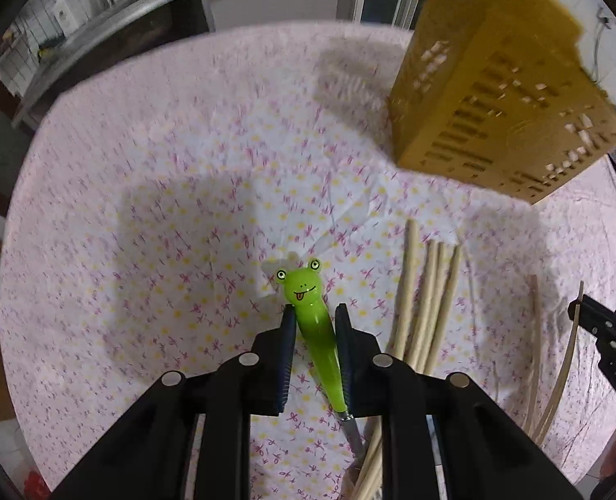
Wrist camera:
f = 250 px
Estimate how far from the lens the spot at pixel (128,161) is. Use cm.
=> 16.8 cm
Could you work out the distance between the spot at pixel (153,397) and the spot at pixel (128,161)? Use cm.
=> 19.7 cm
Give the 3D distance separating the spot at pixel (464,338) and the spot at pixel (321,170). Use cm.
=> 15.4 cm
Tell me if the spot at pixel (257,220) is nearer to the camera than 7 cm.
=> No
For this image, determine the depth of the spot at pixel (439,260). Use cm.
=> 15.8 cm
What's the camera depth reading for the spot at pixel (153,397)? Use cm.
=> 5.5 cm
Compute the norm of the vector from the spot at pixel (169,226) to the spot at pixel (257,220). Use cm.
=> 6.3 cm
